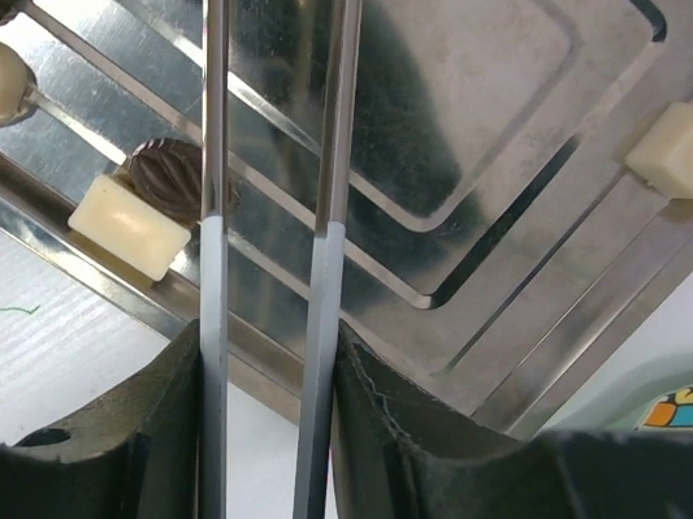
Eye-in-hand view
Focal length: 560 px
Would taping a card over the left half of the image leave the silver tray @ (x=519, y=251) mostly uncovered?
=> Yes.
I want to add a text label beside the cream-white cube @ (x=688, y=150) on its side away from the gripper. Should it go to the right or left of the cream-white cube @ (x=688, y=150)?
=> Right.
